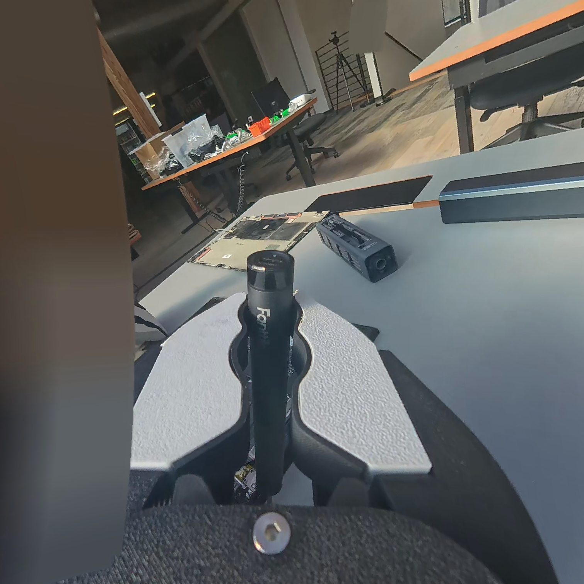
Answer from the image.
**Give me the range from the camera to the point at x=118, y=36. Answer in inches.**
190.8

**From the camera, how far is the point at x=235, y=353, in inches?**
3.6

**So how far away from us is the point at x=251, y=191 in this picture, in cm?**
449.8

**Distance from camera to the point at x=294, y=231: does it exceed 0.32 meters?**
yep

